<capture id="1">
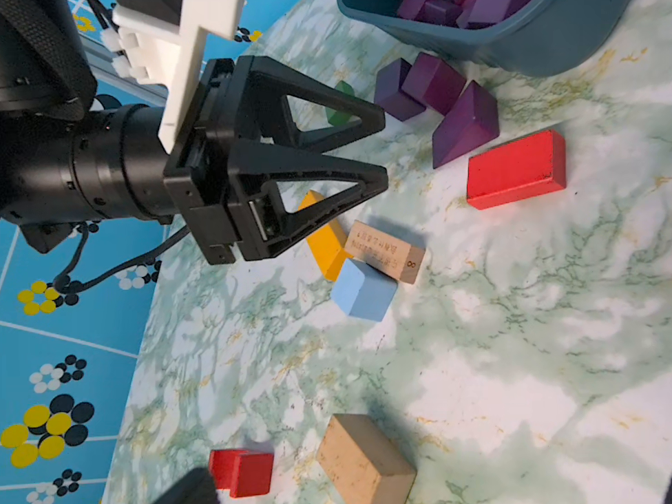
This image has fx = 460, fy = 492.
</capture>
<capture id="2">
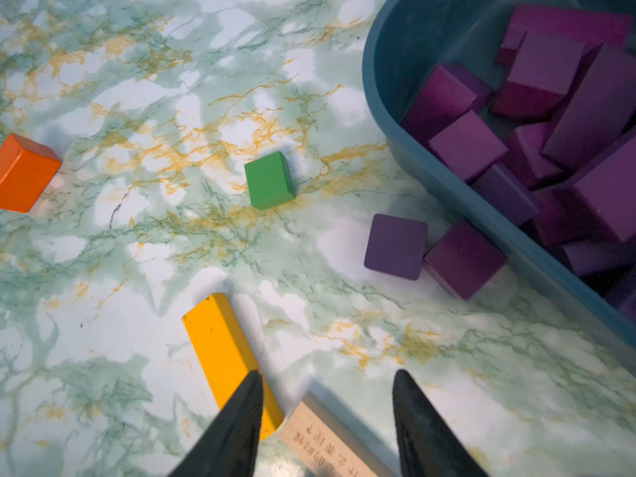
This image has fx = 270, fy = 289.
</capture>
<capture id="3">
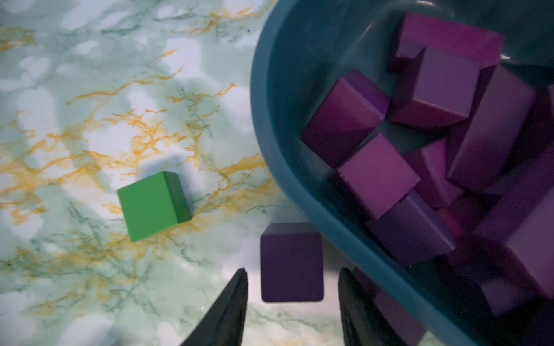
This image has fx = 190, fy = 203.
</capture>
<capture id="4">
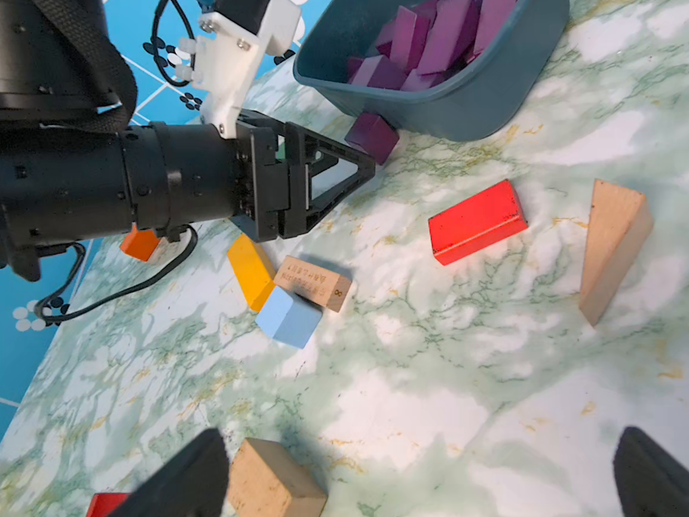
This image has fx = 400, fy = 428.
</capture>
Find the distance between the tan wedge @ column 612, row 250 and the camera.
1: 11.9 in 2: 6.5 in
2

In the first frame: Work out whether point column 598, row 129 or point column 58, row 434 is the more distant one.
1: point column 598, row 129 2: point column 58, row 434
2

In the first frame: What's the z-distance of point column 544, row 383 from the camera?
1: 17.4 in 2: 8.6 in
2

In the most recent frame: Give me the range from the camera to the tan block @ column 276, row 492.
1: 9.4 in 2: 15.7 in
1

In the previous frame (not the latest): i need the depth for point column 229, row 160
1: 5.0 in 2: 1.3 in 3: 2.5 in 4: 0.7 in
1

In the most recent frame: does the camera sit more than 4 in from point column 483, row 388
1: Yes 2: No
1

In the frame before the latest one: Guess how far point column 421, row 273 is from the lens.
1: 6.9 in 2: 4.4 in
2

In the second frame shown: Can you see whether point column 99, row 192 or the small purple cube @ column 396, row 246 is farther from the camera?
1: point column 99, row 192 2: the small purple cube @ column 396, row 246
1

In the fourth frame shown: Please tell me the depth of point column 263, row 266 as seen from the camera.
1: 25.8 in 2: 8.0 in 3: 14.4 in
3

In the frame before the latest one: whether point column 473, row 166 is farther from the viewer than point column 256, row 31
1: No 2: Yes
1

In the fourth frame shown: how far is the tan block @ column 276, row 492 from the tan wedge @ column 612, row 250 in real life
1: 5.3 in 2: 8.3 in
2

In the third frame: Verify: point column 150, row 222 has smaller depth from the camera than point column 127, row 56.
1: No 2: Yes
2

